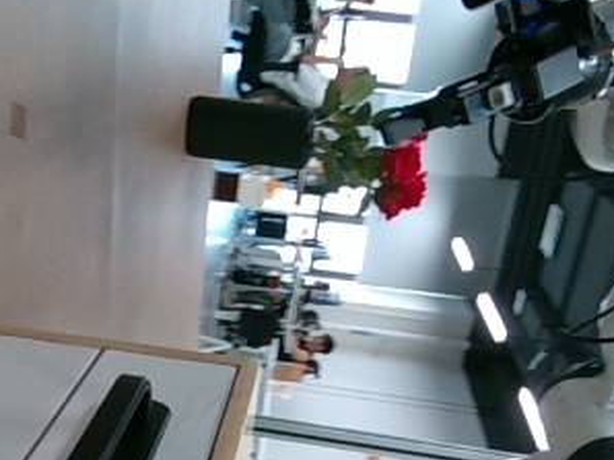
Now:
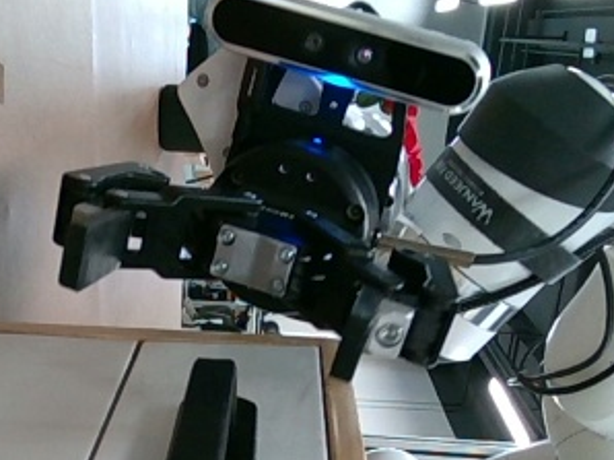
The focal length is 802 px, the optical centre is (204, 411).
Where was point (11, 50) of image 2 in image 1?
[35, 92]
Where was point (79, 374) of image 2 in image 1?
[49, 372]
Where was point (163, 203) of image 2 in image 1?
moved
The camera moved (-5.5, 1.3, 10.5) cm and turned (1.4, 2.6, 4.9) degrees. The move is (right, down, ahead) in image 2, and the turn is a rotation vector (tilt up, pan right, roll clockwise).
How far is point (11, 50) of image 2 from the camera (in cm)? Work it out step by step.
Same point in image 1: (35, 92)
Lens distortion: small
Corrected for the turn = (35, 92) rotated by (-1.4, -2.6, -4.9) degrees = (-28, 128)
Parallax in y = 128 - 50 = 78 px
Pixels from centre = 128 - 411 = -283 px
Depth = (focal length × move down - pixels from centre × move ahead) / parallax = (802 × 1.3 - (-283) × 10.5) / 78 = (1042.6 - (-2971.5)) / 78 = 4014.1 / 78 = 51.5 cm
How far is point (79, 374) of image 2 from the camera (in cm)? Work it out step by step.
Same point in image 1: (49, 372)
Lens distortion: small
Corrected for the turn = (49, 372) rotated by (-1.4, -2.6, -4.9) degrees = (9, 406)
Parallax in x = 9 - 79 = -70 px
Pixels from centre = 9 - 204 = -195 px
Depth = (focal length × move right - pixels from centre × move ahead) / parallax = (802 × (-5.5) - (-195) × 10.5) / (-70) = (-4411 - (-2047.5)) / (-70) = -2363.5 / (-70) = 33.8 cm
